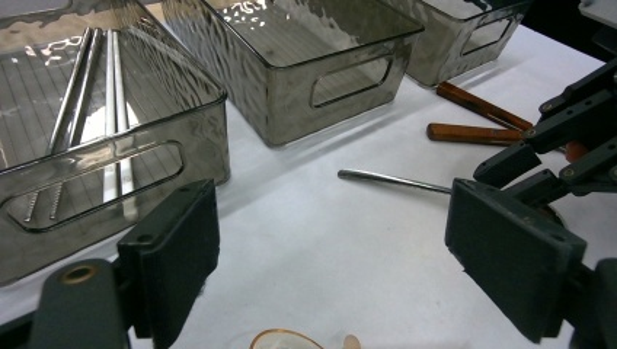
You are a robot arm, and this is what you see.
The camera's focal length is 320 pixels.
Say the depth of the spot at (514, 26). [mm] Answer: 369 mm
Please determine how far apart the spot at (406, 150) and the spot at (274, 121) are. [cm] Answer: 12.2 cm
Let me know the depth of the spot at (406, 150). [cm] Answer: 28.0 cm
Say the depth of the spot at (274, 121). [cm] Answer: 24.0 cm
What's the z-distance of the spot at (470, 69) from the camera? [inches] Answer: 14.8 in
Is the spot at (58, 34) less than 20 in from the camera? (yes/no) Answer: yes
